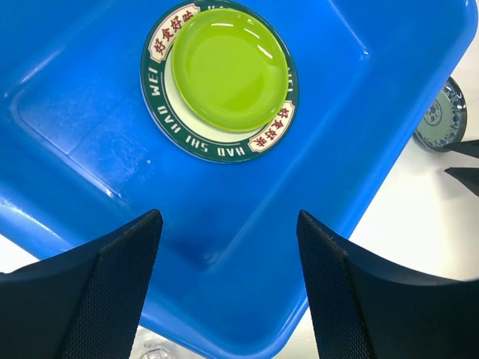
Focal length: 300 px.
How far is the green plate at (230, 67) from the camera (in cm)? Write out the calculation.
Actual span ≈ 14.9 cm
Edge pixels: (185, 25), (275, 115)
Span in the image = √((275 − 185)² + (115 − 25)²) = 127 px
Depth = focal length × actual span / span in the image = 300 × 14.9 / 127 = 35.2 cm
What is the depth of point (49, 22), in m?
0.283
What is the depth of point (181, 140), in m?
0.329
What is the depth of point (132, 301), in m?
0.112
